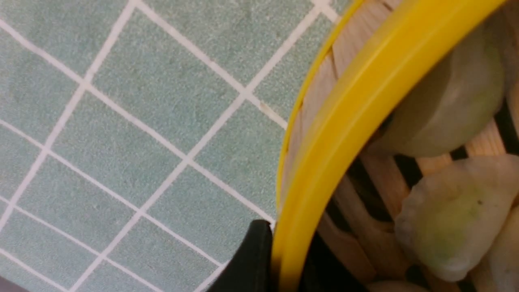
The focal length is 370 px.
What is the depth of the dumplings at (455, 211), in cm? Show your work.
Actual span ≈ 3.7 cm
Edge pixels: (419, 263), (496, 155)
Apparent span = sqrt((496 - 419)^2 + (263 - 155)^2) = 133 px
Depth = focal length * actual span / apparent span = 370 * 3.7 / 133 = 10.3 cm
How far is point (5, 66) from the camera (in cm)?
14.1
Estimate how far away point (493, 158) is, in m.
0.098
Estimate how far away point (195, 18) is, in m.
0.122
